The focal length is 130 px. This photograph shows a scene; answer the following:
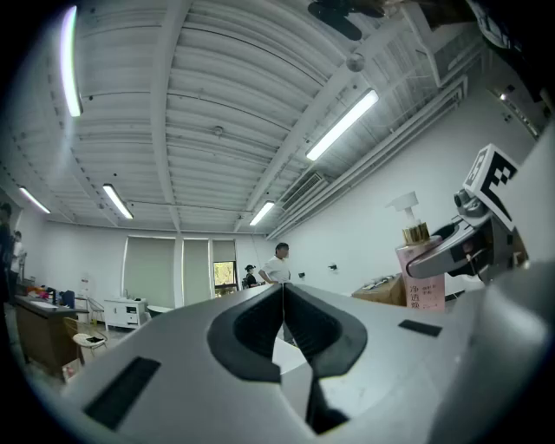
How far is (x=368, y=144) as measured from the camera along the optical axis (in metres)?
1.932

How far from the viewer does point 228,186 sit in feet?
7.882

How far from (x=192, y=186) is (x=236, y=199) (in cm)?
95.9

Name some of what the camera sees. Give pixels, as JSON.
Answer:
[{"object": "bottle", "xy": [424, 294]}]

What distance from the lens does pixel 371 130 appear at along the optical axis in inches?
65.27

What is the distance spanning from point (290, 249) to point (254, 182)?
2.476 metres

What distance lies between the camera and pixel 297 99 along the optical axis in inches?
47.93

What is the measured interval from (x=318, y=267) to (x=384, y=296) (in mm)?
2011

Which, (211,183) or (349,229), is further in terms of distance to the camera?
(349,229)

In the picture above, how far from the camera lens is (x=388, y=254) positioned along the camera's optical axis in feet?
6.051

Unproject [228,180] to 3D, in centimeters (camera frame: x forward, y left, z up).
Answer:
(224.8, 93.9, 72.9)

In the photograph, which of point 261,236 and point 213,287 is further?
point 261,236

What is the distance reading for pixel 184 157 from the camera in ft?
5.124

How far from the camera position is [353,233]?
96.71 inches

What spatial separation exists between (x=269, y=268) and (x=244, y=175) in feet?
5.344

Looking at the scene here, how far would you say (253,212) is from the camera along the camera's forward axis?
314.7cm

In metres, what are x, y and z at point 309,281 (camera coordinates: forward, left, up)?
(3.332, -0.796, -1.659)

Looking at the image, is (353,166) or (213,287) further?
(213,287)
